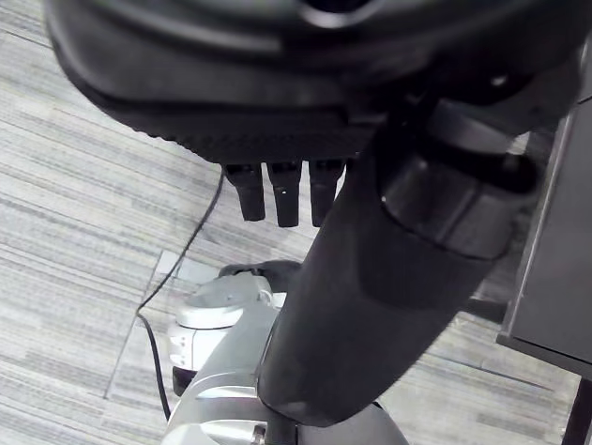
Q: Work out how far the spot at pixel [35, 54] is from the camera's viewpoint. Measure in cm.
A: About 64.0 centimeters.
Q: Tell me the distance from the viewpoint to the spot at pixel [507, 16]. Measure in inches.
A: Close to 1.5 inches.
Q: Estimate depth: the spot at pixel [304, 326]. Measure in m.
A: The spot at pixel [304, 326] sits about 0.077 meters away.
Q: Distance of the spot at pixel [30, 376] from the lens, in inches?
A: Its depth is about 23.0 inches.
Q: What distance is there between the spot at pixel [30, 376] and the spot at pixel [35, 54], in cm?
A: Around 67.7 centimeters, point to point.
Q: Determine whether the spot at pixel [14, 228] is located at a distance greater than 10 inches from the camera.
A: yes
